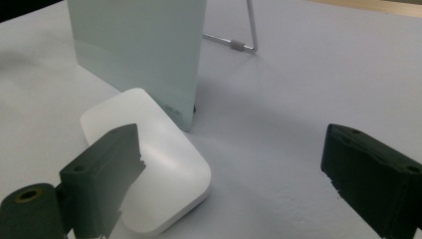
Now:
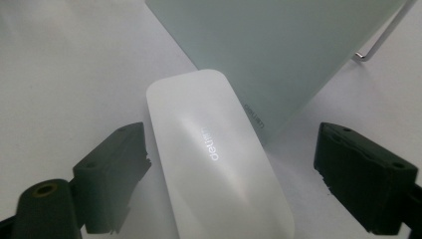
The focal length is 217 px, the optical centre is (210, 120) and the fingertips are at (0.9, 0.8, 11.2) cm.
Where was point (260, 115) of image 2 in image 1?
[176, 107]
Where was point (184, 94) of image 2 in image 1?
[111, 111]
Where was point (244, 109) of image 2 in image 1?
[164, 109]
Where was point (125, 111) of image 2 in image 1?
[70, 144]
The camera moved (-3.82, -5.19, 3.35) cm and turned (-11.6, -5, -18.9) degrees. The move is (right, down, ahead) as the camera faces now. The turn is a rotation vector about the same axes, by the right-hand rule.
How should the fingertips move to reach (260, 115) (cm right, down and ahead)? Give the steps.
In image 1: (176, 107)
Lens distortion: small
Without the rotation = (176, 107) rotated by (11.6, 5, 18.9) degrees = (208, 55)
Disparity in y = 55 - 115 = -60 px
Pixels from centre = 55 - 120 = -65 px
Depth = (focal length * move down - pixels from centre * move ahead) / disparity = (217 * (-5.19) - (-65) * 3.35) / (-60) = (-1126.23 - (-217.75)) / (-60) = -908.48 / (-60) = 15.1 cm
Right of the camera = (x - centre x) * depth / focal length = (260 - 210) * 15.1 / 217 = 3.5 cm
Down from the camera = (y - centre y) * depth / focal length = (115 - 120) * 15.1 / 217 = -0.3 cm
Offset = (right, down, depth) - fingertips = (3.5, -0.3, 15.1) - (0.9, 0.8, 11.2) = (2.6, -1.1, 3.9) cm
Is that point where the fingertips would close? no
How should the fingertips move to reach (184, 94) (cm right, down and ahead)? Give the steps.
In image 1: (111, 111)
Lens distortion: small
Without the rotation = (111, 111) rotated by (11.6, 5, 18.9) degrees = (145, 39)
Disparity in y = 39 - 94 = -55 px
Pixels from centre = 39 - 120 = -81 px
Depth = (focal length * move down - pixels from centre * move ahead) / disparity = (217 * (-5.19) - (-81) * 3.35) / (-55) = (-1126.23 - (-271.35)) / (-55) = -854.88 / (-55) = 15.5 cm
Right of the camera = (x - centre x) * depth / focal length = (184 - 210) * 15.5 / 217 = -1.9 cm
Down from the camera = (y - centre y) * depth / focal length = (94 - 120) * 15.5 / 217 = -1.9 cm
Offset = (right, down, depth) - fingertips = (-1.9, -1.9, 15.5) - (0.9, 0.8, 11.2) = (-2.8, -2.7, 4.3) cm
Is that point where the fingertips would close? no
